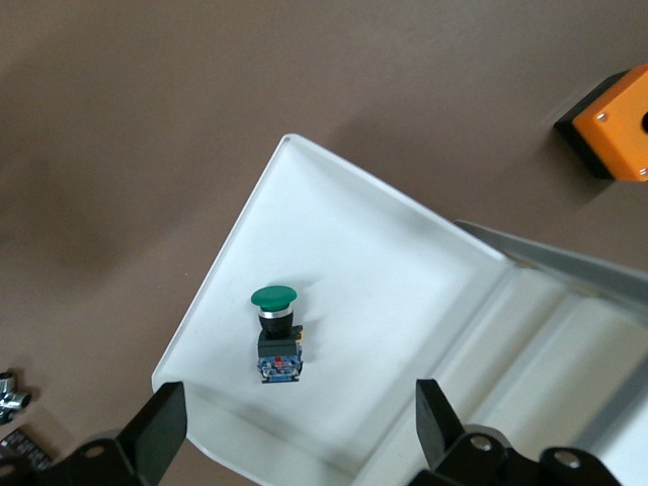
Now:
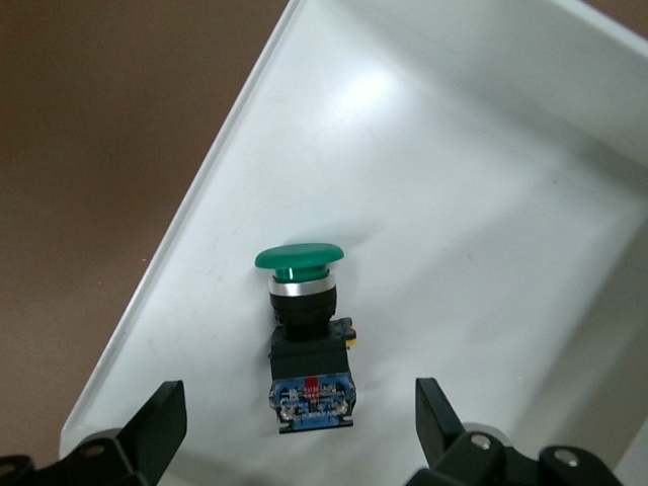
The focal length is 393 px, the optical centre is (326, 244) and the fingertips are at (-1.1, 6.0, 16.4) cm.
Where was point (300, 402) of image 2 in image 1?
[272, 368]
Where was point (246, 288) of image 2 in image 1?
[247, 306]
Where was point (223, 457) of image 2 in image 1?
[234, 393]
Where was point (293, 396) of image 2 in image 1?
[268, 365]
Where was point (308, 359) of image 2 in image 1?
[276, 348]
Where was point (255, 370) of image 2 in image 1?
[251, 349]
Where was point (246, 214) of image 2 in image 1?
[248, 268]
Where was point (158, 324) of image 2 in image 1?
[200, 324]
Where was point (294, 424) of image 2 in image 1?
[269, 379]
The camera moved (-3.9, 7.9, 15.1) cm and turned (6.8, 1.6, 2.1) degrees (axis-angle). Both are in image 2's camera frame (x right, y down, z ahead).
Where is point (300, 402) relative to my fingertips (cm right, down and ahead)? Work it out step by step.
Same point in image 1: (272, 368)
Lens distortion: small
Corrected for the turn = (272, 368) rotated by (-6.8, -1.6, -2.1) degrees = (264, 424)
Shift in x = 264 - 300 = -36 px
Pixels from centre = 264 - 326 = -62 px
Depth = (focal length × move right - pixels from centre × move ahead) / shift = (393 × (-3.9) - (-62) × 15.1) / (-36) = (-1532.7 - (-936.2)) / (-36) = -596.5 / (-36) = 16.6 cm
Right of the camera = (x - centre x) × depth / focal length = (300 - 326) × 16.6 / 393 = -1.1 cm
Down from the camera = (y - centre y) × depth / focal length = (402 - 244) × 16.6 / 393 = 6.7 cm
Offset = (right, down, depth) - fingertips = (-1.1, 6.7, 16.6) - (-1.1, 6.0, 16.4) = (0.0, 0.7, 0.2) cm
Between the fingers? yes
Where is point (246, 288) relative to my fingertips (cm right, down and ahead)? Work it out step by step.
Same point in image 1: (247, 306)
Lens distortion: small
Corrected for the turn = (247, 306) rotated by (-6.8, -1.6, -2.1) degrees = (236, 359)
Shift in y = 359 - 288 = 71 px
Pixels from centre = 359 - 244 = 115 px
Depth = (focal length × move down - pixels from centre × move ahead) / shift = (393 × 7.9 - 115 × 15.1) / 71 = (3104.7 - 1736.5) / 71 = 1368.2 / 71 = 19.3 cm
Right of the camera = (x - centre x) × depth / focal length = (246 - 326) × 19.3 / 393 = -3.9 cm
Down from the camera = (y - centre y) × depth / focal length = (288 - 244) × 19.3 / 393 = 2.2 cm
Offset = (right, down, depth) - fingertips = (-3.9, 2.2, 19.3) - (-1.1, 6.0, 16.4) = (-2.8, -3.8, 2.9) cm
Between the fingers? no
